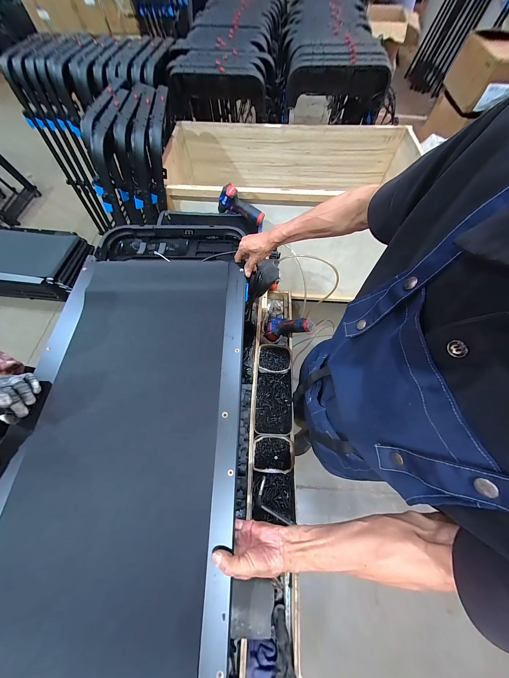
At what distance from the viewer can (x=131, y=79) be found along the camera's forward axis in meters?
0.999

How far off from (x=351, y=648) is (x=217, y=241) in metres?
1.923

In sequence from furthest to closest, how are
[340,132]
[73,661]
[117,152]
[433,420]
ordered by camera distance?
[340,132]
[117,152]
[73,661]
[433,420]

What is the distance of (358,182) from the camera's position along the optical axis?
1449 millimetres

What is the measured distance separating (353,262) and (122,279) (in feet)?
4.028

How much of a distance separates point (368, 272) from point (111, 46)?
1.774 m

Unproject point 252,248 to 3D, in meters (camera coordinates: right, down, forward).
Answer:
(-0.004, -0.246, 0.593)

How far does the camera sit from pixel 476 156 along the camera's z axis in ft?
0.643

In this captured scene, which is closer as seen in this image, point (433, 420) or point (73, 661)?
point (433, 420)

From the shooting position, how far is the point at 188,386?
1.806 ft

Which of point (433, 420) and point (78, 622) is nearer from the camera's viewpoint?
point (433, 420)

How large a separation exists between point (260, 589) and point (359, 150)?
194.3cm

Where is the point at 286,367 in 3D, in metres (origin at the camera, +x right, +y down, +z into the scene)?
(0.119, 0.105, 0.811)

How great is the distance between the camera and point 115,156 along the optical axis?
817mm

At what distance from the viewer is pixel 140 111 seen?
0.822 metres

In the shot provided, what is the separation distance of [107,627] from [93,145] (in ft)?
4.147

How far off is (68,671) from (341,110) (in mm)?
2301

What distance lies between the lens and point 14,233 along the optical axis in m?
1.539

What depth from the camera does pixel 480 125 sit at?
0.201 meters

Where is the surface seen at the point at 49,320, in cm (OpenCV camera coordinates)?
(-164.7, -14.7, 175.8)

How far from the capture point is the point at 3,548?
381mm

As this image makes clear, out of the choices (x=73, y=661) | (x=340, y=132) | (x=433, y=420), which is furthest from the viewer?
(x=340, y=132)

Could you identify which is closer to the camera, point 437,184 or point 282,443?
point 437,184
